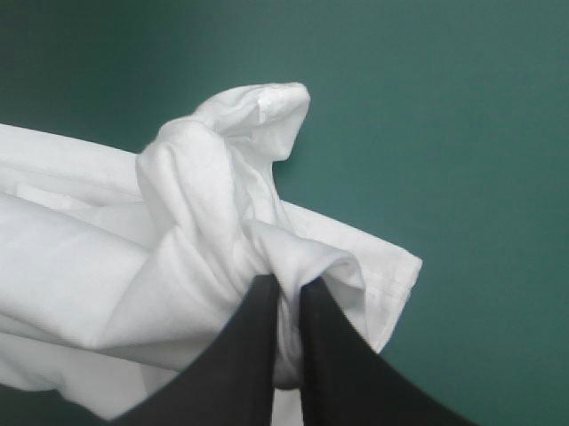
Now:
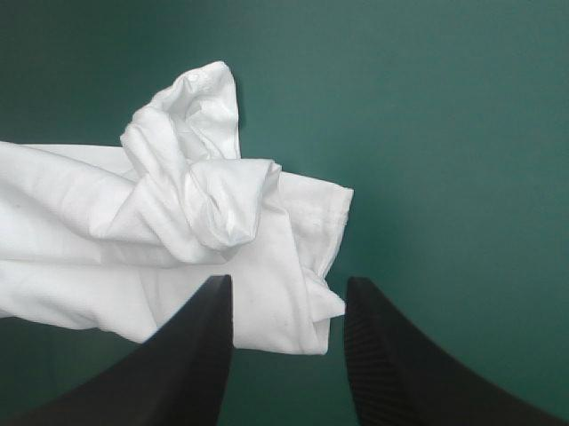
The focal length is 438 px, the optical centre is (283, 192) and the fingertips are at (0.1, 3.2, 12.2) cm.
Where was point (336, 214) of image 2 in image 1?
[401, 287]
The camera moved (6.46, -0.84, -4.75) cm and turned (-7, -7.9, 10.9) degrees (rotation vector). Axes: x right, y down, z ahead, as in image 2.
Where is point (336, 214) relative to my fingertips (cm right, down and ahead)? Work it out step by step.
Match in image 1: (401, 287)
Lens distortion: small
Without the rotation = (401, 287) rotated by (7, 7.9, -10.9) degrees = (478, 205)
Parallax in x = 478 - 336 = 142 px
Pixels from centre = 478 - 283 = 195 px
Depth = (focal length * move right - pixels from centre * move ahead) / parallax = (438 * 6.46 - 195 * (-4.75)) / 142 = (2829.48 - (-926.25)) / 142 = 3755.73 / 142 = 26.4 cm
Right of the camera = (x - centre x) * depth / focal length = (336 - 283) * 26.4 / 438 = 3.2 cm
Down from the camera = (y - centre y) * depth / focal length = (214 - 192) * 26.4 / 438 = 1.3 cm
Offset = (right, down, depth) - fingertips = (3.2, 1.3, 26.4) - (0.1, 3.2, 12.2) = (3.1, -1.9, 14.2) cm
Between the fingers? no
